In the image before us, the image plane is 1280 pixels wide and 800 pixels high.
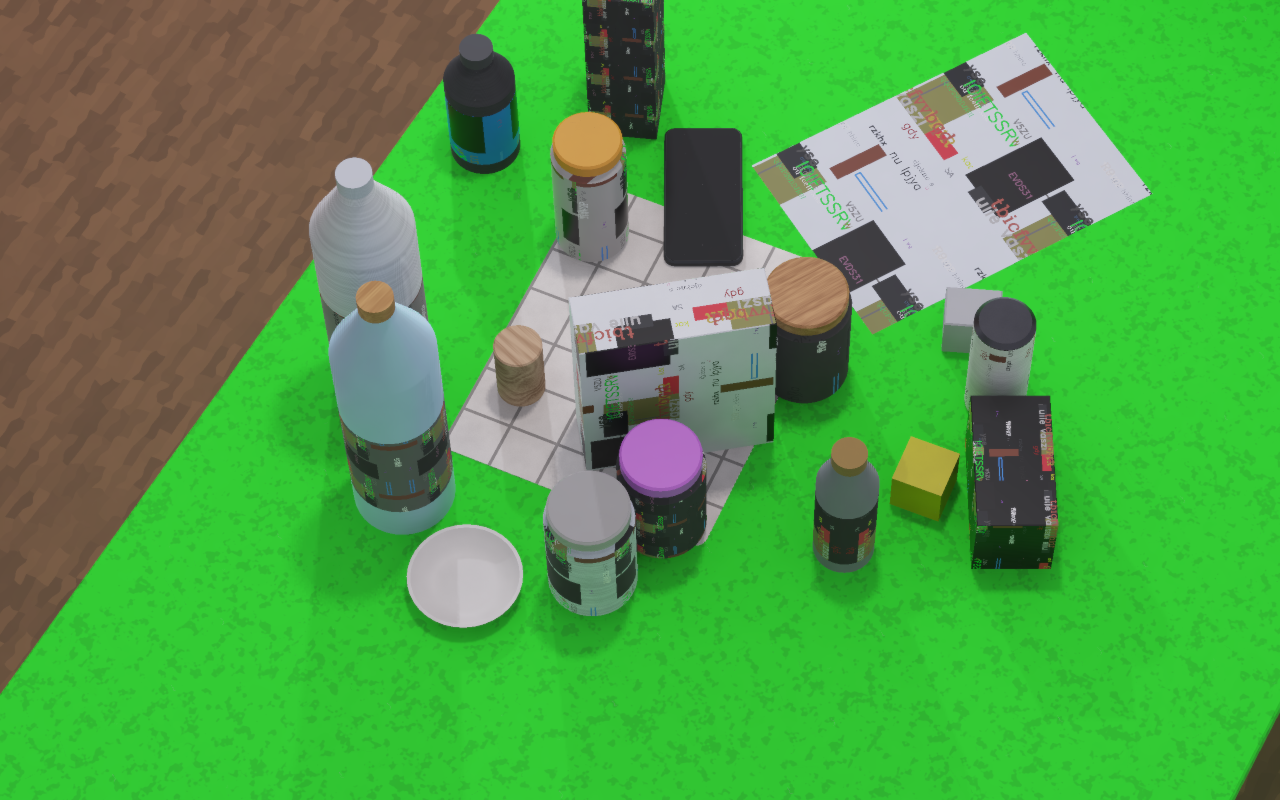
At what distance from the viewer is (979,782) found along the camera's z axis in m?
2.87

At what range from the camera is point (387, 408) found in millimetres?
2812

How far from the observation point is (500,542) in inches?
116.97

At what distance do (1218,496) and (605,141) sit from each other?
610 millimetres

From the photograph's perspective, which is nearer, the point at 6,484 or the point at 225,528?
the point at 225,528

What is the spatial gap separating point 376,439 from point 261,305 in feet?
3.40

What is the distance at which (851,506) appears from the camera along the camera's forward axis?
9.417 feet

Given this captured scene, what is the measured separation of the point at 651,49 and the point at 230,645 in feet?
2.11

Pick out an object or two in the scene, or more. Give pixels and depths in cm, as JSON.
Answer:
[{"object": "bottle", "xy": [392, 413], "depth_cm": 281.9}, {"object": "bowl", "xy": [464, 575], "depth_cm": 296.8}]

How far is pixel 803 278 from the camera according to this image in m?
2.97

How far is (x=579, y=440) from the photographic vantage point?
119.57 inches

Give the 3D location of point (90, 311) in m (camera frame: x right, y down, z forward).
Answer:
(-0.608, -0.098, 3.862)

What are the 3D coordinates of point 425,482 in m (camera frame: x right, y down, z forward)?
(-0.180, 0.069, 2.931)

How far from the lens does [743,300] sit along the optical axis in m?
2.88

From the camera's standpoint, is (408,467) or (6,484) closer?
(408,467)

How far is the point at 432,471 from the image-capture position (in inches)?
115.17

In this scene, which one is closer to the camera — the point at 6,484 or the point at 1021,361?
the point at 1021,361

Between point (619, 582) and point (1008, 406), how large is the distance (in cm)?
36.4
